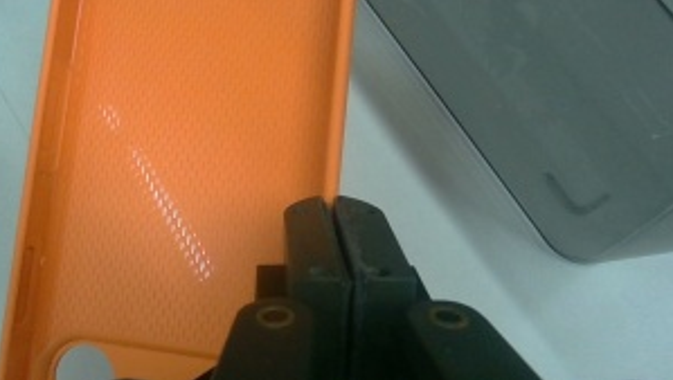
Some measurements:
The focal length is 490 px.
From the lens, pixel 530,205 is about 21 cm away.
Between pixel 147,3 and pixel 431,91, the one more in the foreground is pixel 147,3.
From where the picture was taken, pixel 442,111 is about 22 cm away.
As the crow flies, pixel 397,369 to pixel 442,111 is 16 cm.
Relative to pixel 397,369, pixel 467,270 is further back by 13 cm.
